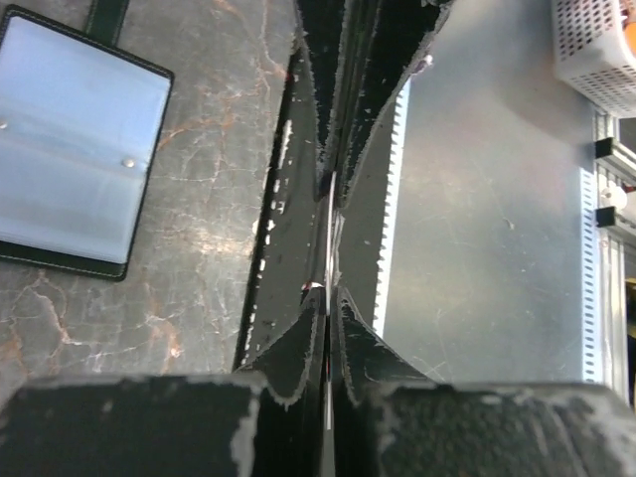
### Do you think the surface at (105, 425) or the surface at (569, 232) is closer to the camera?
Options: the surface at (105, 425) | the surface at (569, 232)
the surface at (105, 425)

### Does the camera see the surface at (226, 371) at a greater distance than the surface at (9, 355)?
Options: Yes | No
Yes

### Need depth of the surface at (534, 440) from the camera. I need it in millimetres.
30 millimeters

